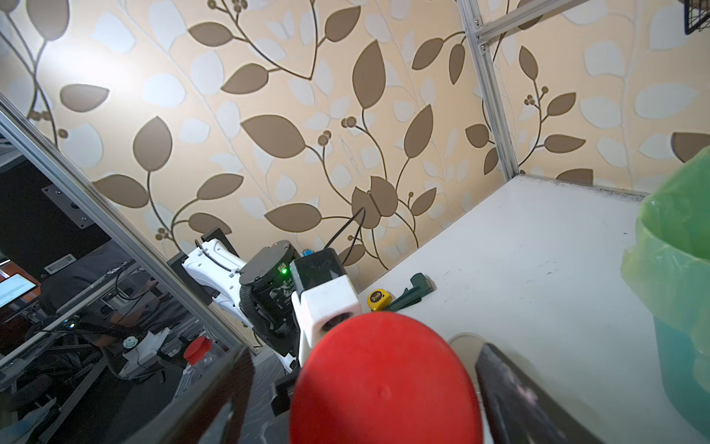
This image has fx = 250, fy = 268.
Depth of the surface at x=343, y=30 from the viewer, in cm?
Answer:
62.2
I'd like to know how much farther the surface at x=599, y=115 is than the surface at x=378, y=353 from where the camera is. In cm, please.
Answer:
47.2
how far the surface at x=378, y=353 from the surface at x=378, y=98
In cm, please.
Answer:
69.7
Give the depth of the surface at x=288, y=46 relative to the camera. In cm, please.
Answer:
60.0
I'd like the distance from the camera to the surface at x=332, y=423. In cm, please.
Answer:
7.9
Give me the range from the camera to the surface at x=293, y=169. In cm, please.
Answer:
67.8
